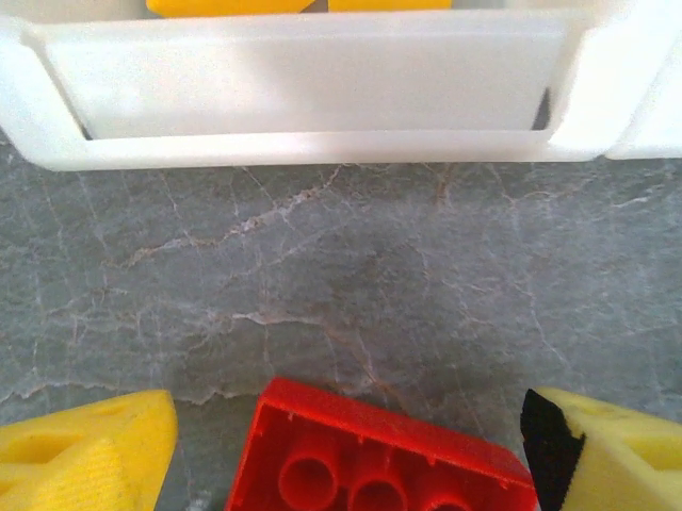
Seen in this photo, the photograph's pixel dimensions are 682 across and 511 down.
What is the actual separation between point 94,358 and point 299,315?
0.193ft

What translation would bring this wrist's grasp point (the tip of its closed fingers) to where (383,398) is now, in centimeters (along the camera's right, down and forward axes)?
(1.2, 0.4, 1.9)

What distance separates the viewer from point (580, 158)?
0.084m

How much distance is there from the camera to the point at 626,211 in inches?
4.41

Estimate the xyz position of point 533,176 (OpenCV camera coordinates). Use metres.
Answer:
(0.054, -0.022, 0.113)

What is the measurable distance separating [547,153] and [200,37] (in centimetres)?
6.8

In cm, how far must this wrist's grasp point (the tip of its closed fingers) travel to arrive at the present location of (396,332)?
2.9

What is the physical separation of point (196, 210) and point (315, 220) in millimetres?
33

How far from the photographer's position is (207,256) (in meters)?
0.115

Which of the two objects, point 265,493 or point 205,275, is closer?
point 265,493

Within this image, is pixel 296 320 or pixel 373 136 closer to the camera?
pixel 373 136

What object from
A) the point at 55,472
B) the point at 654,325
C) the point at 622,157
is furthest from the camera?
the point at 654,325

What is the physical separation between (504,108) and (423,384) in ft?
0.235

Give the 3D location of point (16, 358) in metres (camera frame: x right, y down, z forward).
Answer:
(-0.090, 0.029, 0.116)

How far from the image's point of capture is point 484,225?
0.371 feet

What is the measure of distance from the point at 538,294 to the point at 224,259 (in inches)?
3.38

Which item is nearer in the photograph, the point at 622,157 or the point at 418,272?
the point at 622,157

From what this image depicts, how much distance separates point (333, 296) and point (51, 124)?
0.240 feet

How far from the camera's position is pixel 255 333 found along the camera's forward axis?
0.114 meters

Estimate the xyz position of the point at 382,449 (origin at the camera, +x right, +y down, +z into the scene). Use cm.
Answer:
(1.0, 4.3, 9.3)

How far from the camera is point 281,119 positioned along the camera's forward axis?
8.0 cm

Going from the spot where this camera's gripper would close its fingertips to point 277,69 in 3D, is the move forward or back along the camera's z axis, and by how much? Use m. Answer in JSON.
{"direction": "back", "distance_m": 0.020}

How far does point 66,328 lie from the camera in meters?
0.116

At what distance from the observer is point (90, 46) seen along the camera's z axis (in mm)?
71

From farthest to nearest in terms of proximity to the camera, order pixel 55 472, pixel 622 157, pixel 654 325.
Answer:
pixel 654 325, pixel 622 157, pixel 55 472

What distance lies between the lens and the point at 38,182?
118 mm

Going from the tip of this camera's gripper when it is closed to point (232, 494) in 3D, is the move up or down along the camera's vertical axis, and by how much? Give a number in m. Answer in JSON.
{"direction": "down", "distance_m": 0.017}
